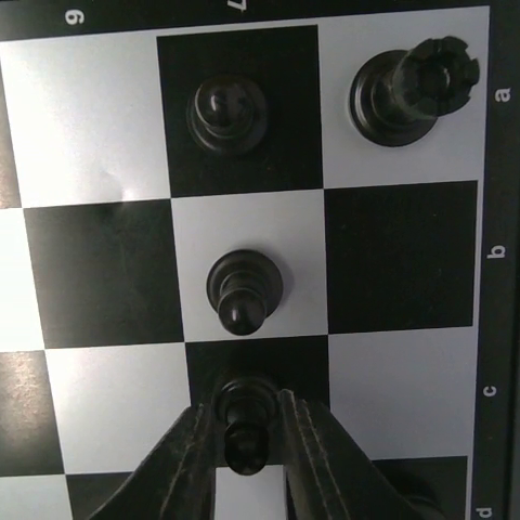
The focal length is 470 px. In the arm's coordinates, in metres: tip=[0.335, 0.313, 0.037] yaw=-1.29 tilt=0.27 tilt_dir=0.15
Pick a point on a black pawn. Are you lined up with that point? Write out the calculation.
Black pawn: at (244, 431)
Going straight down, the gripper lands at: (258, 429)
Offset right in the picture ≈ -0.003 m
Offset up in the picture ≈ 0.004 m
Picture right, in the arm's axes = (cos(yaw), sin(yaw)) = (cos(-1.29), sin(-1.29)) = (0.277, -0.961)
Picture up, in the arm's axes = (-sin(yaw), cos(yaw)) = (0.961, 0.277)
Move = offset right * picture right + offset up * picture up = -0.003 * (0.277, -0.961) + 0.004 * (0.961, 0.277) = (0.003, 0.004) m
New position = tip + move = (0.335, 0.313) + (0.003, 0.004) = (0.338, 0.317) m
Length of the move = sqrt(0.003^2 + 0.004^2) = 0.005 m
Lined up (within 0.02 m)? 0.005 < 0.02, so yes
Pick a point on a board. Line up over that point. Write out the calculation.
Board: at (511, 173)
Going straight down, the gripper lands at: (258, 429)
Offset right in the picture ≈ 0.052 m
Offset up in the picture ≈ 0.052 m
Picture right, in the arm's axes = (cos(yaw), sin(yaw)) = (cos(-1.29), sin(-1.29)) = (0.277, -0.961)
Picture up, in the arm's axes = (-sin(yaw), cos(yaw)) = (0.961, 0.277)
Move = offset right * picture right + offset up * picture up = 0.052 * (0.277, -0.961) + 0.052 * (0.961, 0.277) = (0.064, -0.036) m
New position = tip + move = (0.335, 0.313) + (0.064, -0.036) = (0.399, 0.277) m
Length of the move = sqrt(0.064^2 + (-0.036)^2) = 0.073 m
Lined up before the move (within 0.02 m)? 0.073 >= 0.02, so no
